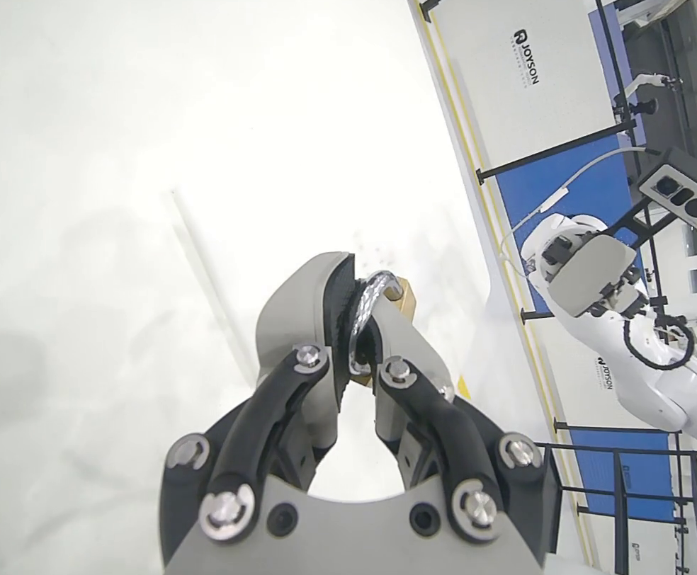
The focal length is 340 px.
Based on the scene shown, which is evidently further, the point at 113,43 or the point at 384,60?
the point at 384,60

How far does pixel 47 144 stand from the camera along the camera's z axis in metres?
0.15

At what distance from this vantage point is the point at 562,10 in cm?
224.9

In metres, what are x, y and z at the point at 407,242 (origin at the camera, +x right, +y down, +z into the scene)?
(0.073, -0.056, 0.417)

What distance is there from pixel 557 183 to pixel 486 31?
137.1 centimetres

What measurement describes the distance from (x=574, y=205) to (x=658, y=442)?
2881 millimetres

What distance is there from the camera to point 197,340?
200 millimetres

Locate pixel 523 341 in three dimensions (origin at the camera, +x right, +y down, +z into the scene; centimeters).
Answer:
(189.1, 58.5, 354.9)

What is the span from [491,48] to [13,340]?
134.73 inches

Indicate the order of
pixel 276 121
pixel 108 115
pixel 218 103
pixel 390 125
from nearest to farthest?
pixel 108 115
pixel 218 103
pixel 276 121
pixel 390 125

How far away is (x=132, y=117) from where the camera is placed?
0.18m

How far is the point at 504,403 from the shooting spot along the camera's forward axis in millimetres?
2847

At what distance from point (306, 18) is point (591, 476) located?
536.9cm

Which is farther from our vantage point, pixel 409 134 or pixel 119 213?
pixel 409 134

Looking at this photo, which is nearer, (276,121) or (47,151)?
(47,151)

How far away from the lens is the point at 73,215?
158 mm

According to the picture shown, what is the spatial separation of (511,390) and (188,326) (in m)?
3.40

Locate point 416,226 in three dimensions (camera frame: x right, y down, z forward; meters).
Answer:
(0.090, -0.080, 0.442)

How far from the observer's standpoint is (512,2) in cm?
239.0

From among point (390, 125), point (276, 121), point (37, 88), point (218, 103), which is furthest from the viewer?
point (390, 125)

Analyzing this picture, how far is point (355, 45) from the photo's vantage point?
383mm

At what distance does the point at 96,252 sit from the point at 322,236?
0.547ft

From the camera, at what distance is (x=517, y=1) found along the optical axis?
7.765 feet
